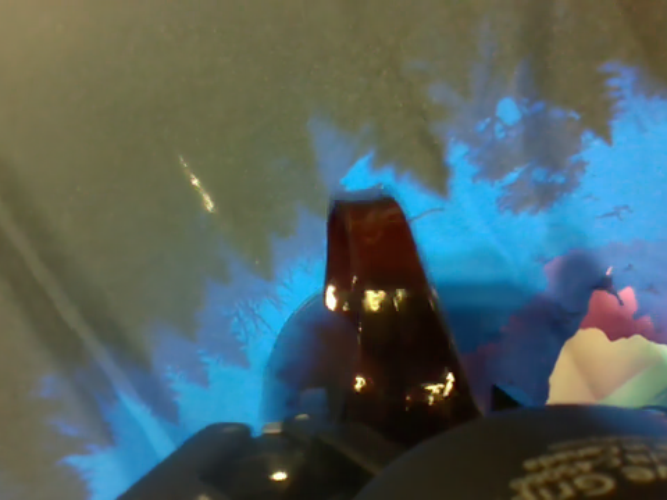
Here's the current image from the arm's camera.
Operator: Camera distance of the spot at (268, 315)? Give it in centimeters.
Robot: It's roughly 34.4 cm from the lens.
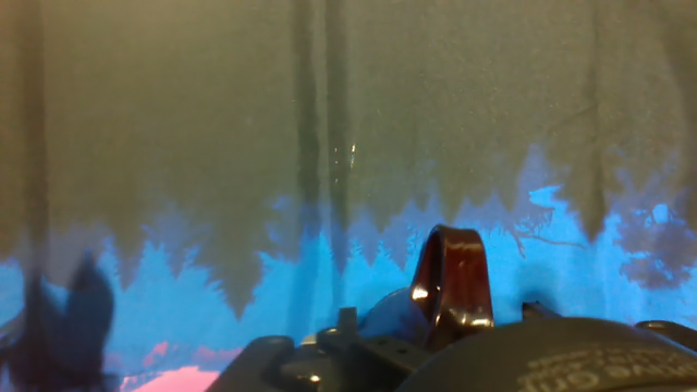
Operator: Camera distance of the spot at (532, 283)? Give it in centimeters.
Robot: It's roughly 37.6 cm from the lens.
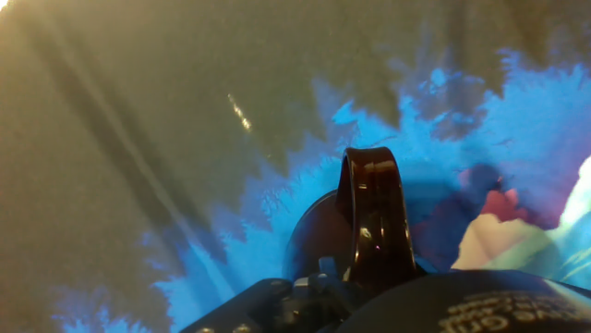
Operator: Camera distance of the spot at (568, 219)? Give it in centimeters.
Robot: It's roughly 37.9 cm from the lens.
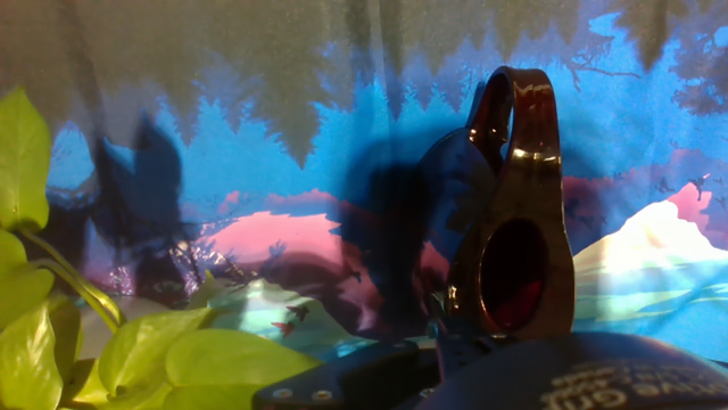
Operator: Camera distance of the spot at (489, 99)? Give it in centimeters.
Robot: It's roughly 34.7 cm from the lens.
